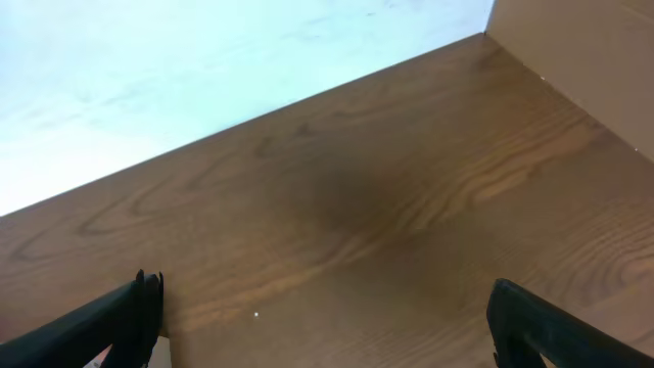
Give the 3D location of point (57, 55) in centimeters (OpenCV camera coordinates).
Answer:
(-37.9, -18.1, 46.7)

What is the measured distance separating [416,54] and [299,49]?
10.72 inches

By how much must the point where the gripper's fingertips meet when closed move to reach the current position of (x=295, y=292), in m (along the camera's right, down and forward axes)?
(-0.040, 0.120, 0.372)

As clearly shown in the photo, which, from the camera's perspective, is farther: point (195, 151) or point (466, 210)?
point (195, 151)

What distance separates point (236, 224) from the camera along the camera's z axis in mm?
540

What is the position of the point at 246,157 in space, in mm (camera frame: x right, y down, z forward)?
(-143, -46, 615)

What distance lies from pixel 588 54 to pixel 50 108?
0.873m

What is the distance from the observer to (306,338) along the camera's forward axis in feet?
1.417

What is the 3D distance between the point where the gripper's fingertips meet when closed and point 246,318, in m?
0.406

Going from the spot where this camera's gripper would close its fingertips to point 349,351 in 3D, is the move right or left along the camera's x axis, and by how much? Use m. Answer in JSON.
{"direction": "right", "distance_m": 0.033}

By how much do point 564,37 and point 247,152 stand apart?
599 millimetres

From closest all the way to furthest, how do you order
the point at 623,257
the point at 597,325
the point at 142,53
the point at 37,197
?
1. the point at 597,325
2. the point at 623,257
3. the point at 142,53
4. the point at 37,197

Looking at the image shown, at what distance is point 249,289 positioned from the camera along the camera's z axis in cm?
47.7

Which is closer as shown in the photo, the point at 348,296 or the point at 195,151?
the point at 348,296

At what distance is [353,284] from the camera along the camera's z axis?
462 mm

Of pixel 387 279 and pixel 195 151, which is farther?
pixel 195 151

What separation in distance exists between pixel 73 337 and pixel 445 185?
526mm

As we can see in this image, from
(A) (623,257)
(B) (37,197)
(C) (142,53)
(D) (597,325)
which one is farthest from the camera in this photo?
(B) (37,197)

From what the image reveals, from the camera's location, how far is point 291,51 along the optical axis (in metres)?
0.602

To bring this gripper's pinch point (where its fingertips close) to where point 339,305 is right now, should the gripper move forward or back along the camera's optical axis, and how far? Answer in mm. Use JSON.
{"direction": "forward", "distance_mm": 355}

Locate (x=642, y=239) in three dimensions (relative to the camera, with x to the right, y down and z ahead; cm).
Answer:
(43.1, 7.7, 44.5)

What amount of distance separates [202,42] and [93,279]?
1.360 ft

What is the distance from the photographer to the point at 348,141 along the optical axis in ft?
1.988

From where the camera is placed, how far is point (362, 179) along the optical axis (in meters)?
0.556

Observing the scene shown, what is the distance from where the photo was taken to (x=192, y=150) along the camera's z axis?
642 mm

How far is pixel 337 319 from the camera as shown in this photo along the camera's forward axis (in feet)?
1.445

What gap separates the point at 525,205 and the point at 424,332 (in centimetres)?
24.6
